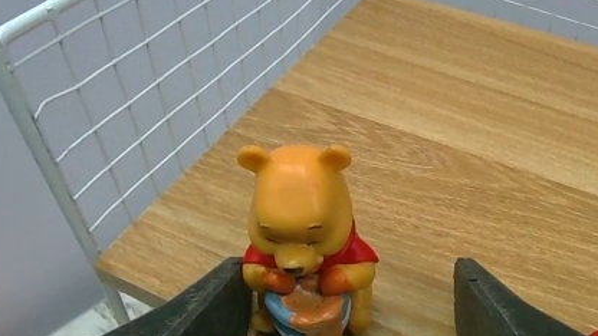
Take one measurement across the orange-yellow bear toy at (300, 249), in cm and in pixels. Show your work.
Physical size: about 2.8 cm
Opposite edges: (246, 252), (370, 246)
Size in pixels = sqrt((370 - 246)^2 + (252 - 246)^2) = 124 px
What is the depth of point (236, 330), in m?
0.13
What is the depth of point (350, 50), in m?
0.23
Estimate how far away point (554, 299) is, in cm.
15.5
